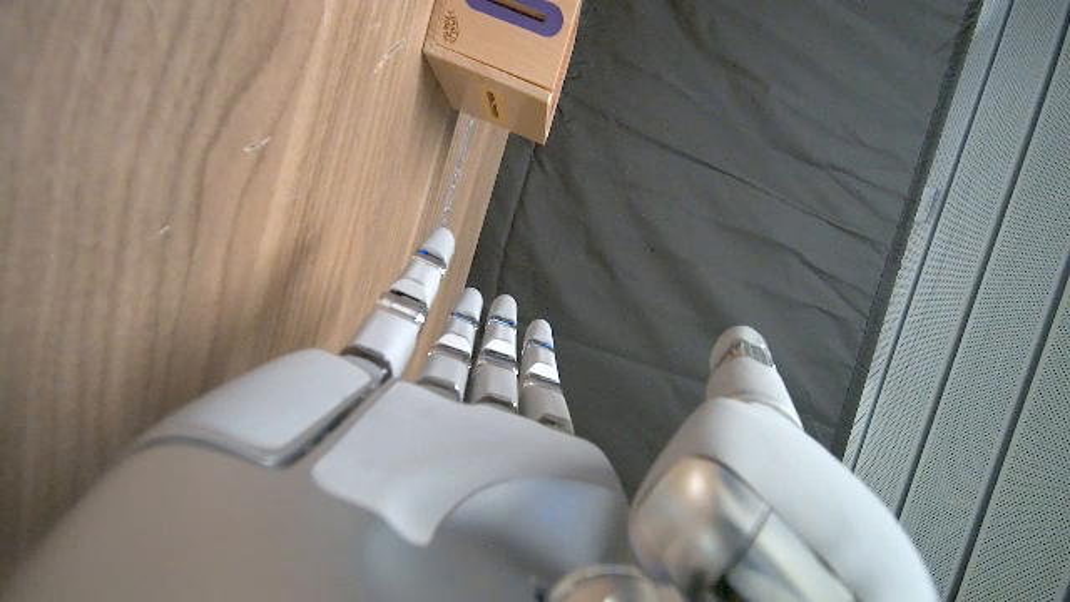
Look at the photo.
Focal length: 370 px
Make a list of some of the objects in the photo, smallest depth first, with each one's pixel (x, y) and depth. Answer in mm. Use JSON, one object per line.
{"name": "wooden box", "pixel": [502, 62], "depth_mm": 245}
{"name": "black fabric sheet", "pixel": [704, 169], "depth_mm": 714}

